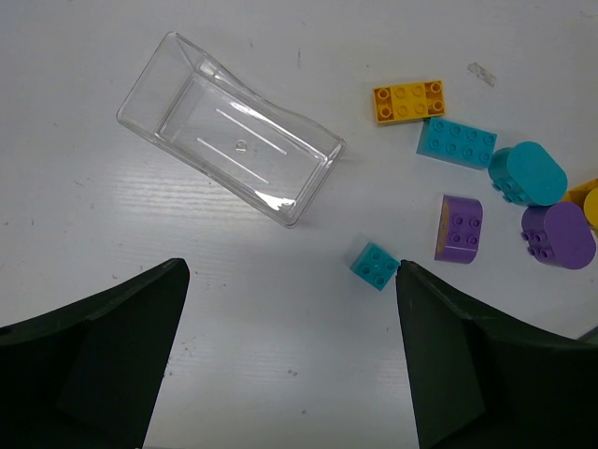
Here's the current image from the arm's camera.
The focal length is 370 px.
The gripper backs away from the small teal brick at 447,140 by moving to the left.
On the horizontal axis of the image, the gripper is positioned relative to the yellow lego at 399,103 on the left.
